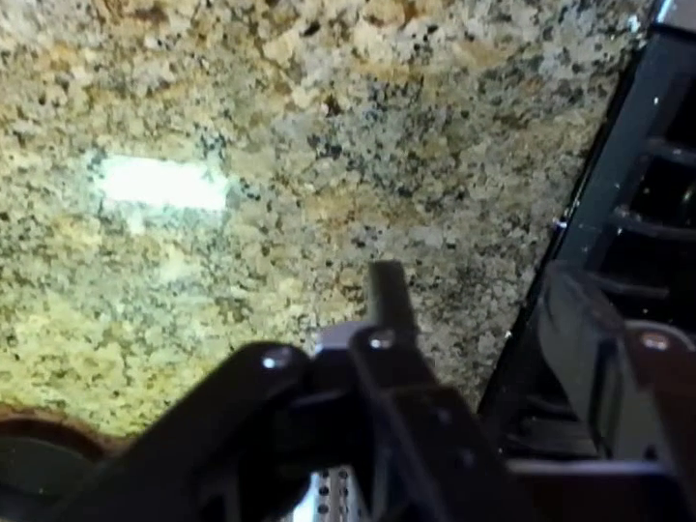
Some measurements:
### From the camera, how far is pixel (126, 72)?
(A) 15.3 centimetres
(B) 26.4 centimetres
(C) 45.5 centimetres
C

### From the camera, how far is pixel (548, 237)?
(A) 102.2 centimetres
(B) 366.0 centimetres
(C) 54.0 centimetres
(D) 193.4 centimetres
C

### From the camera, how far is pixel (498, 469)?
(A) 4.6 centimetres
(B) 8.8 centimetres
B

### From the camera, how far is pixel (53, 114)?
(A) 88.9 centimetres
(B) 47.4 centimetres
B

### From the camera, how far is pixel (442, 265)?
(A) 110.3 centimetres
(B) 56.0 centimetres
B

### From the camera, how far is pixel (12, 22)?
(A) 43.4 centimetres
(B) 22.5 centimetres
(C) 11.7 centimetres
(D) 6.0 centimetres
A

